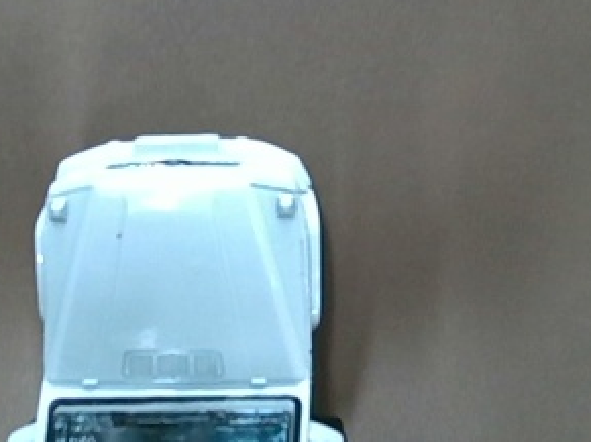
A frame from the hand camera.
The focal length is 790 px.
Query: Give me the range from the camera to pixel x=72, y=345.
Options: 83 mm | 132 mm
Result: 132 mm
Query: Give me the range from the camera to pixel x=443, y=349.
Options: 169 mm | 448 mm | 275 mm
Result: 169 mm
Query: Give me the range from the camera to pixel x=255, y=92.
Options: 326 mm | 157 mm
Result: 157 mm
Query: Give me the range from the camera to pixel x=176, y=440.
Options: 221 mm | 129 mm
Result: 129 mm
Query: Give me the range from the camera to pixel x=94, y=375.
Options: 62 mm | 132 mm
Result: 132 mm
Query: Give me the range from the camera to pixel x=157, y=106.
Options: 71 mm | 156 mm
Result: 156 mm
